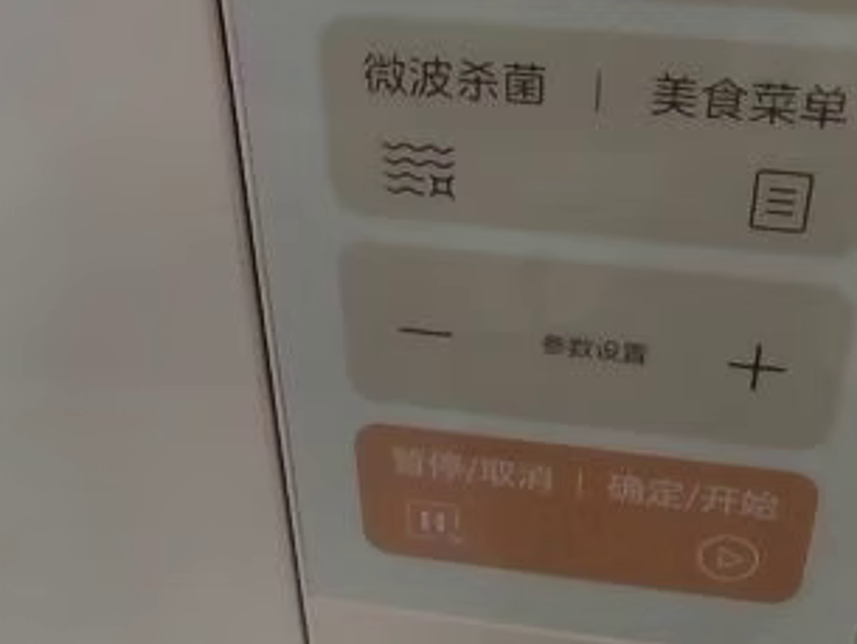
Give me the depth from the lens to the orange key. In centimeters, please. 14.2
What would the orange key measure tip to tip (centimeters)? 5.8
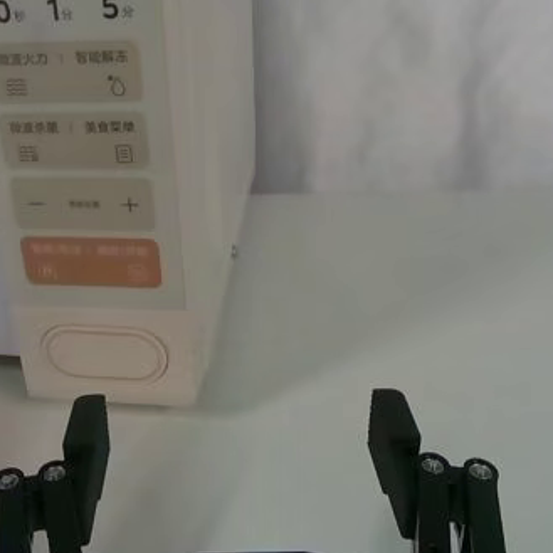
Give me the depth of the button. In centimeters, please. 28.8
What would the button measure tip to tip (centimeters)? 5.6
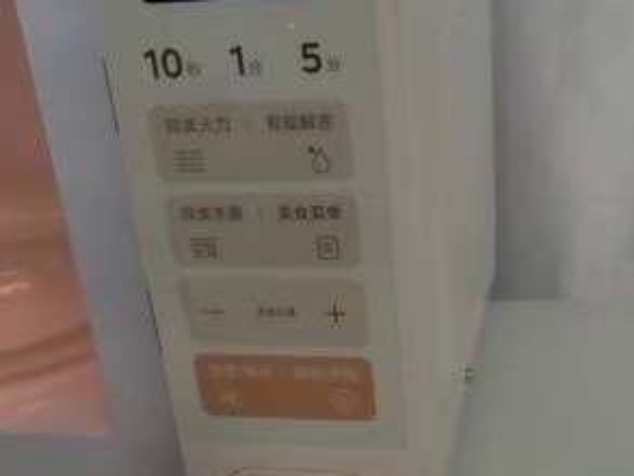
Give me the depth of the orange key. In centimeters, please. 27.0
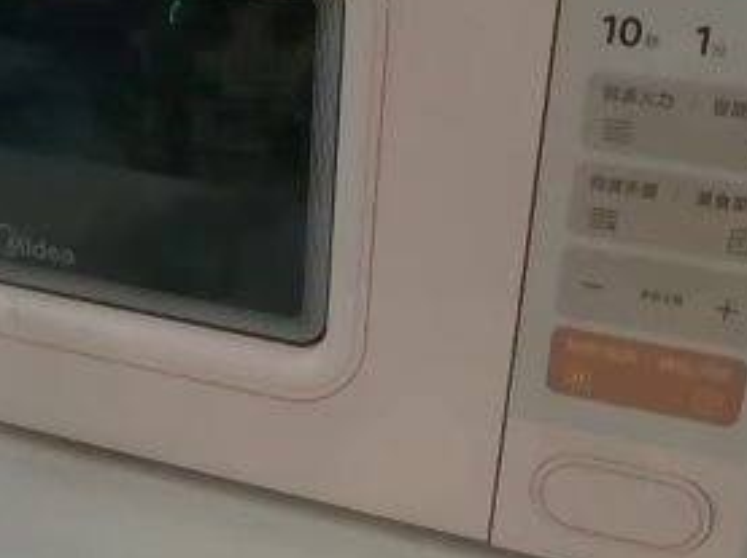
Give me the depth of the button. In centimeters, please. 33.6
